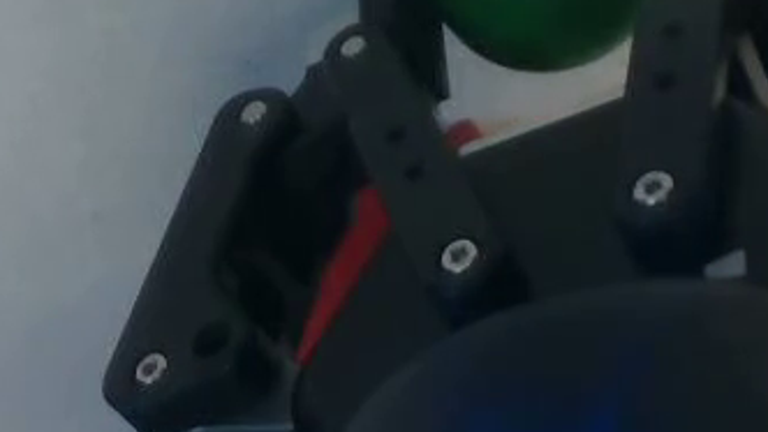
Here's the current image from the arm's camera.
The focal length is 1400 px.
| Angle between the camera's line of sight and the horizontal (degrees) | 44 |
